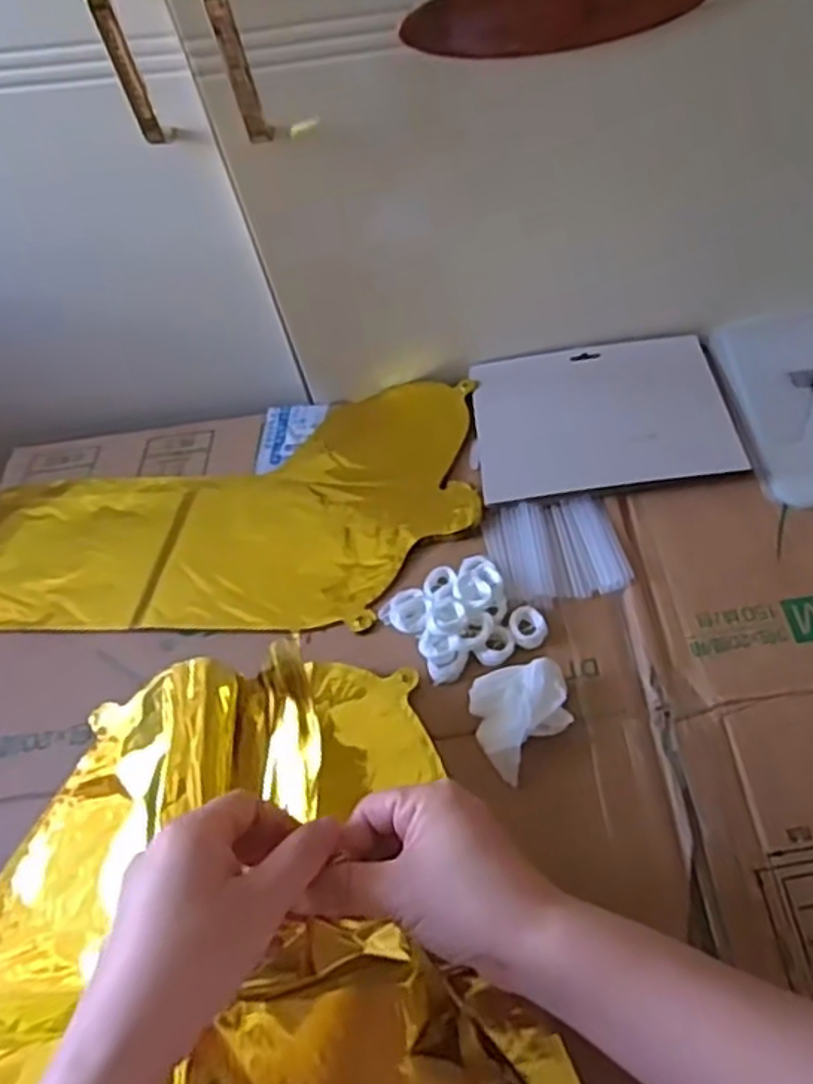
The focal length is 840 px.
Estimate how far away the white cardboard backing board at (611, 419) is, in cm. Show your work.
Edge pixels: (473, 450), (732, 414)
Actual size ~ 20.5 cm
Apparent size = sqrt((732 - 473)**2 + (450 - 414)**2) = 261 px
Distance = focal length * actual size / apparent size = 840 * 20.5 / 261 = 66.0 cm
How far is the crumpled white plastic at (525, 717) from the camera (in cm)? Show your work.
Edge pixels: (481, 676), (514, 787)
Actual size ~ 6.6 cm
Apparent size = sqrt((514 - 481)**2 + (787 - 676)**2) = 116 px
Distance = focal length * actual size / apparent size = 840 * 6.6 / 116 = 47.8 cm
